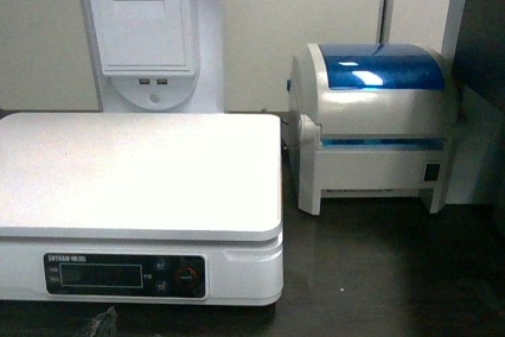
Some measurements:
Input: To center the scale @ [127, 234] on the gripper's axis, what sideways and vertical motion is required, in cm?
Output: 11.7 left; 12.7 down
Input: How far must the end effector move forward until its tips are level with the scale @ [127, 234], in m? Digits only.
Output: 0.239
